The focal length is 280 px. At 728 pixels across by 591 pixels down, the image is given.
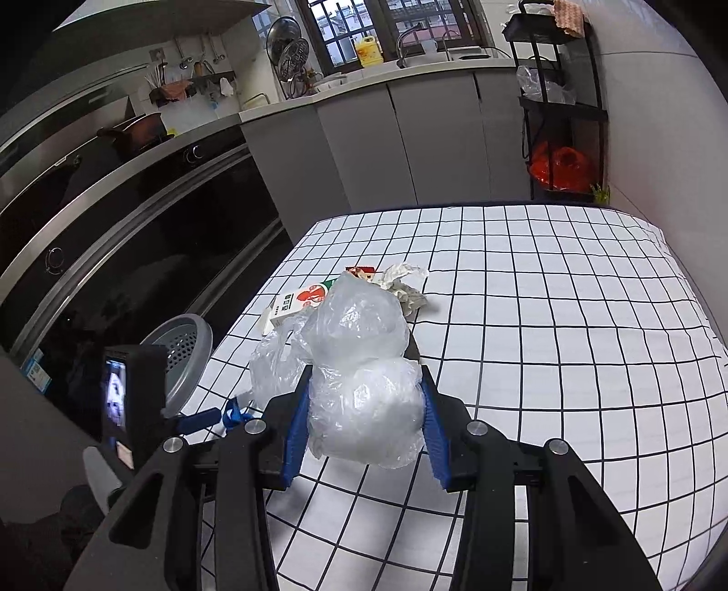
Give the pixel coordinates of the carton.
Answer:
(300,302)

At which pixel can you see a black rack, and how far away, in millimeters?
(564,109), 456 millimeters

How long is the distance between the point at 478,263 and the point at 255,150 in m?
0.817

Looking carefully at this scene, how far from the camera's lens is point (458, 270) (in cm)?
35.4

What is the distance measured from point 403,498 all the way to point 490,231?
389 millimetres

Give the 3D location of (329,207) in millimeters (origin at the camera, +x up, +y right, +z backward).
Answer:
(467, -166, -1203)

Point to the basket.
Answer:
(191, 345)

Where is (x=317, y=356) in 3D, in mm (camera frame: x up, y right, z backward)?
(-20, -21, -121)

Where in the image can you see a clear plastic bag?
(357, 358)

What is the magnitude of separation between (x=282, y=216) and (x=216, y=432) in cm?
83.7

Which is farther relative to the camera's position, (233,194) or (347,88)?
(347,88)

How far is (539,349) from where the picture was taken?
0.765 feet

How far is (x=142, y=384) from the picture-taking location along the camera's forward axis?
0.121 metres

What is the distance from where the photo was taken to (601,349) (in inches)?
8.03

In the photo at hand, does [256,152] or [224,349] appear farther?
[256,152]

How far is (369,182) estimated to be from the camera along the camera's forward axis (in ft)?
4.084

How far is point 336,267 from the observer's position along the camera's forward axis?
44.7 centimetres

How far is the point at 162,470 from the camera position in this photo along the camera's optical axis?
0.168 ft

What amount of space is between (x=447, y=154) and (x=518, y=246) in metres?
0.881

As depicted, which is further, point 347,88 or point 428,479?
point 347,88

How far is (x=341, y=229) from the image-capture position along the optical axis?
0.539m
